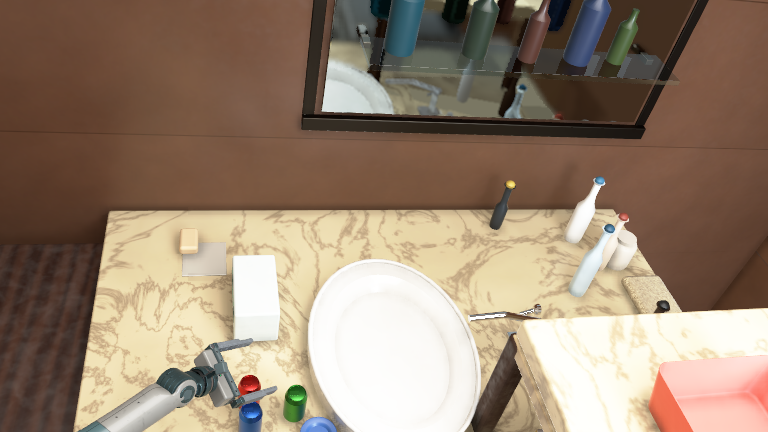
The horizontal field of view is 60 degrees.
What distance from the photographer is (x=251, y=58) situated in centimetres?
198.0

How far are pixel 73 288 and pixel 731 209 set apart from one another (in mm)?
2661

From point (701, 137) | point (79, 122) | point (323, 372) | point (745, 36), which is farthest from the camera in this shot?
point (701, 137)

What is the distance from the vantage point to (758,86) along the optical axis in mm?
2442

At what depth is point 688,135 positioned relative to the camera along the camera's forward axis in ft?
8.36

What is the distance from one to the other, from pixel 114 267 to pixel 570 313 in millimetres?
1516

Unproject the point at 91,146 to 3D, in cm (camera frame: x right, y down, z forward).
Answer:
(-92.4, -22.0, 208.4)

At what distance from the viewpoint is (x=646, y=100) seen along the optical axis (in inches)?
93.94

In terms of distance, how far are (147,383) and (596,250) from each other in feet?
4.77

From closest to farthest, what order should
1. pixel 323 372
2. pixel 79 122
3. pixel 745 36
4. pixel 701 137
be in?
1. pixel 323 372
2. pixel 79 122
3. pixel 745 36
4. pixel 701 137

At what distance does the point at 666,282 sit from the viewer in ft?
10.52

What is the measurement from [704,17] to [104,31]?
188.0cm

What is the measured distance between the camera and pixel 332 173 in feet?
7.69

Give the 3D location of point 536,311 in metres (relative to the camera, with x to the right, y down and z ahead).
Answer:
(0.496, 0.310, 2.143)

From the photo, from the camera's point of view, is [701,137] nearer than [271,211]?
No

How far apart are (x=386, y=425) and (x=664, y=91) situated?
5.076 ft

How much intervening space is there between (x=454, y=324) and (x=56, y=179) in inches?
53.83

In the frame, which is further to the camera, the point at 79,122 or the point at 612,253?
the point at 612,253

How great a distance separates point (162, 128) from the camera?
2.09m

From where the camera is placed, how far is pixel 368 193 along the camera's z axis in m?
2.44

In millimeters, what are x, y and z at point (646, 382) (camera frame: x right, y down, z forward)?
(601, 381, 1510)

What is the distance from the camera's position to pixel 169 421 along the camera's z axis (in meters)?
1.74

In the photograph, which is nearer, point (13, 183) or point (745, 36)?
point (13, 183)
